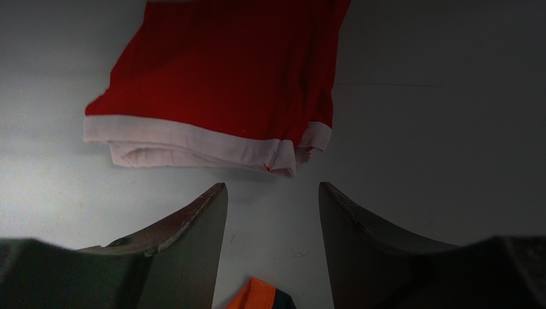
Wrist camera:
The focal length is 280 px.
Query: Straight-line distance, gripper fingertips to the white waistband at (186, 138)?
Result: 9.5 cm
